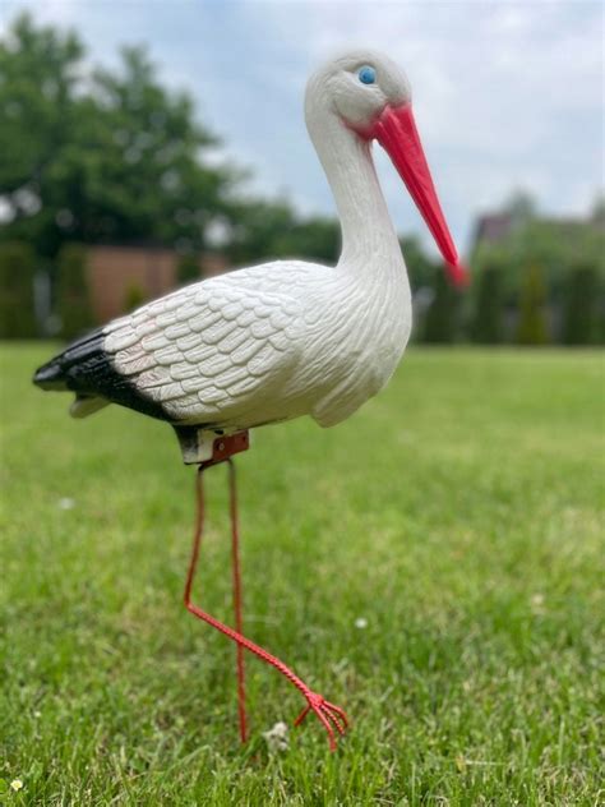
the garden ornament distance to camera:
1078 mm
